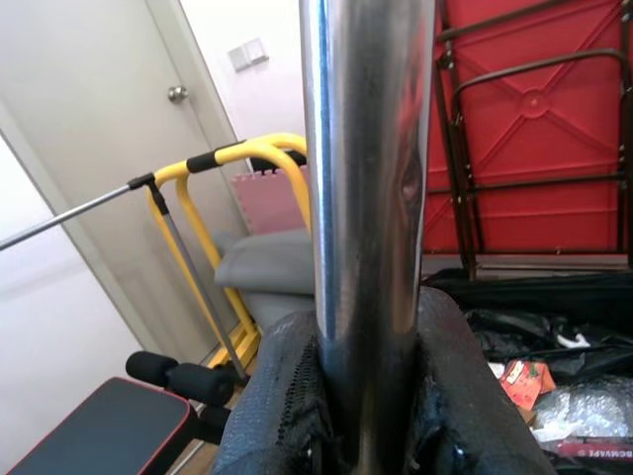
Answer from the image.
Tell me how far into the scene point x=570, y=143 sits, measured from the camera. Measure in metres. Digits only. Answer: 0.978
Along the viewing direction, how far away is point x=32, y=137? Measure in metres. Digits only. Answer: 1.060
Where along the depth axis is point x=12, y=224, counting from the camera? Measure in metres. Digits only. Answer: 0.978
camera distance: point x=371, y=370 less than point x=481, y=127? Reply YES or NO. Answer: YES
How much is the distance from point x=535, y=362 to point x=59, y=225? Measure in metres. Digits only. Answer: 1.205
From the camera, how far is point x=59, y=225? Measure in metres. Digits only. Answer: 1.065
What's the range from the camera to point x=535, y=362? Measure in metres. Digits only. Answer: 0.841
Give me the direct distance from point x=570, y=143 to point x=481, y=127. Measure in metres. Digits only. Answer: 0.211
